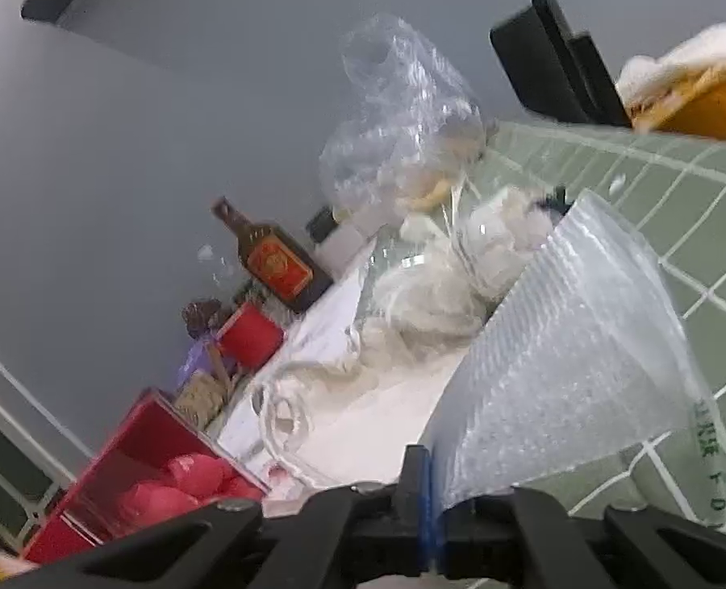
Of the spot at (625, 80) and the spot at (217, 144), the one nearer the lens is the spot at (625, 80).
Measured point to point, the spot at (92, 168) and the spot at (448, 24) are 793 millimetres apart.
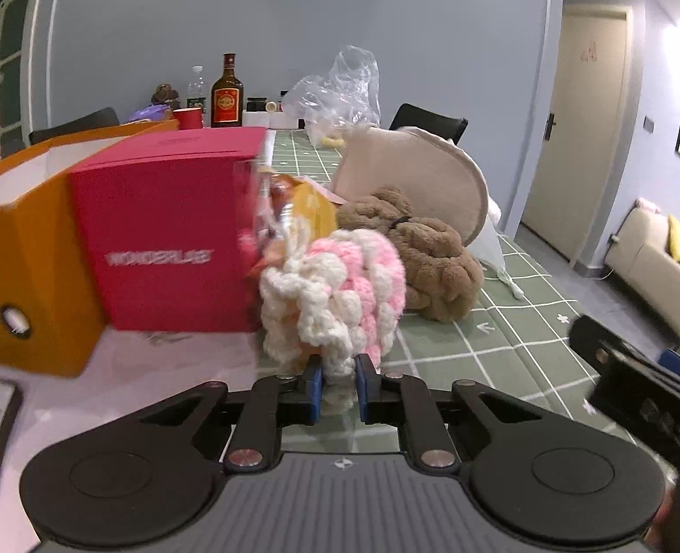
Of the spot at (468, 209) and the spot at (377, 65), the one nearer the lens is the spot at (468, 209).
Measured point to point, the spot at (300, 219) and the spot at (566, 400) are 224 millimetres apart.
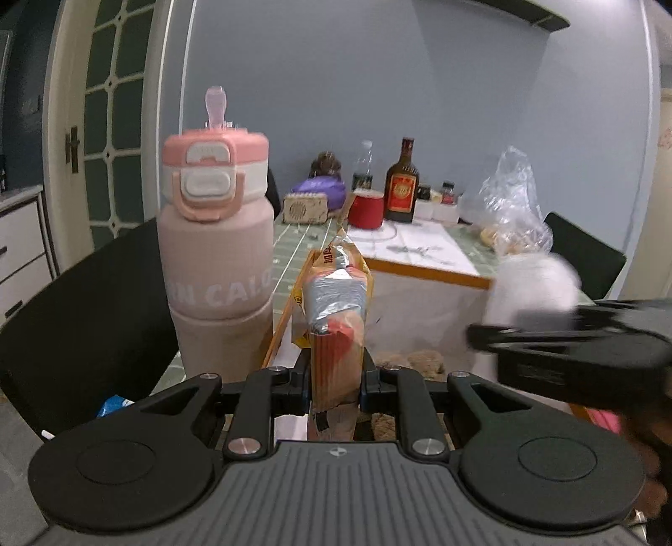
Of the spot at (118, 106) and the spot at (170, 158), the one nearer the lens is the spot at (170, 158).
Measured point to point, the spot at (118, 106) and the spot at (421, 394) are 1583 millimetres apart.
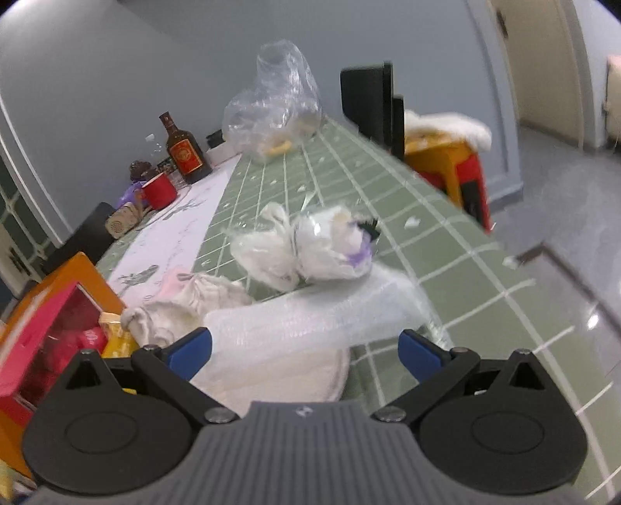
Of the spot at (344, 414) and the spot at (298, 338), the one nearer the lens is the spot at (344, 414).
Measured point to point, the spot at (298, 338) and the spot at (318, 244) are 62 millimetres apart.
